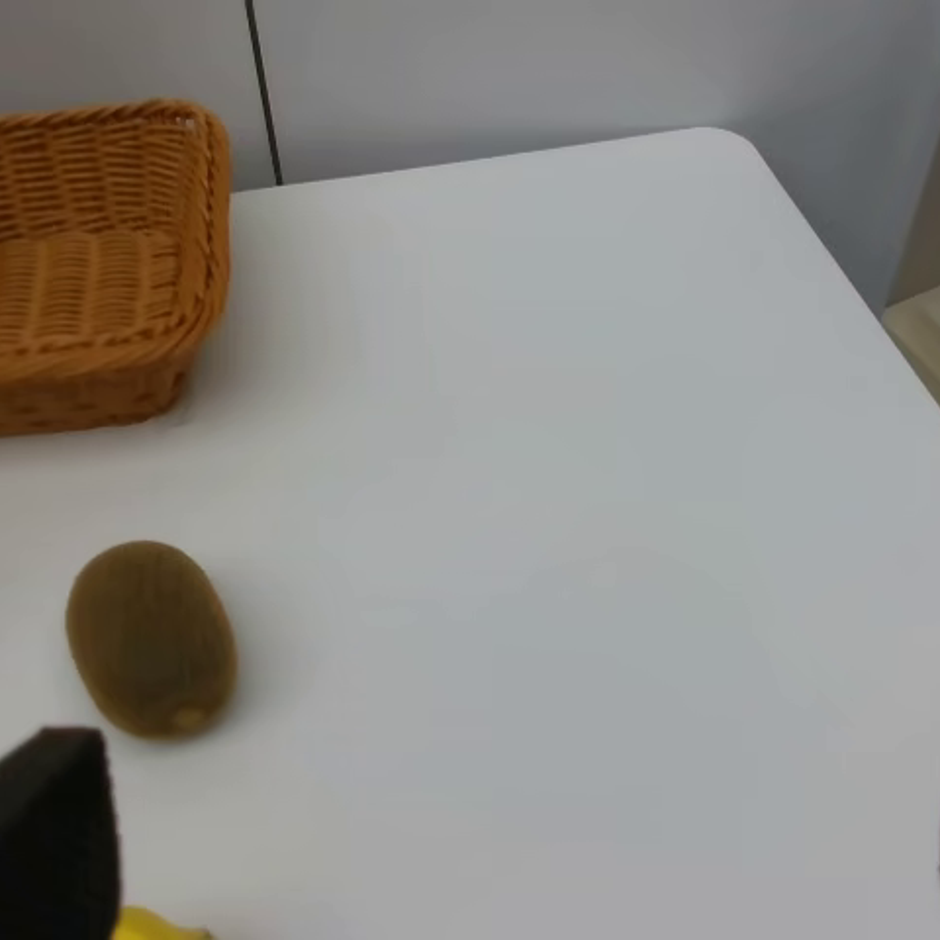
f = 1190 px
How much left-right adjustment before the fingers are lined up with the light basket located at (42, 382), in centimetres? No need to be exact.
17 centimetres to the left
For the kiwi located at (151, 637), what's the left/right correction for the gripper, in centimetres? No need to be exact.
11 centimetres to the left
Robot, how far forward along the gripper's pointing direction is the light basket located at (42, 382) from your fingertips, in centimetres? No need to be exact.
36 centimetres
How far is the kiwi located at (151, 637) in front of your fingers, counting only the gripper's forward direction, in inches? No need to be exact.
10 inches
